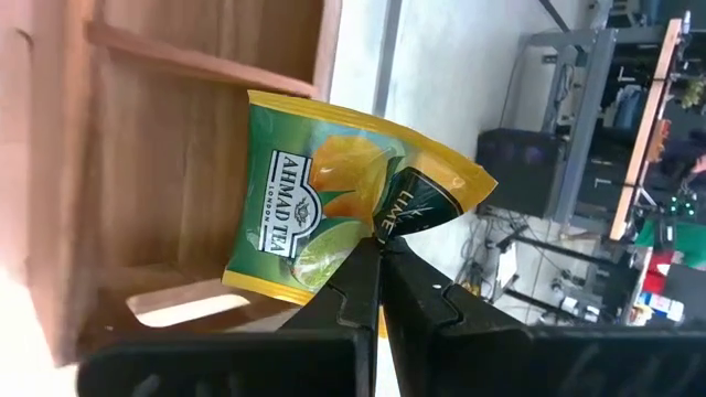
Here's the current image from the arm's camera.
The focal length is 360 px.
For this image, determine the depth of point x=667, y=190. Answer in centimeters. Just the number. 221.8
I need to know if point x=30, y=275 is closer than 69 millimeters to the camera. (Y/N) N.
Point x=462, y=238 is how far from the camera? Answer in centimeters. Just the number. 241.6
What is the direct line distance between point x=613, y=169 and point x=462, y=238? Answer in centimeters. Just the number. 95.1
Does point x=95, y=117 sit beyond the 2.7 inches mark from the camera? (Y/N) Y.
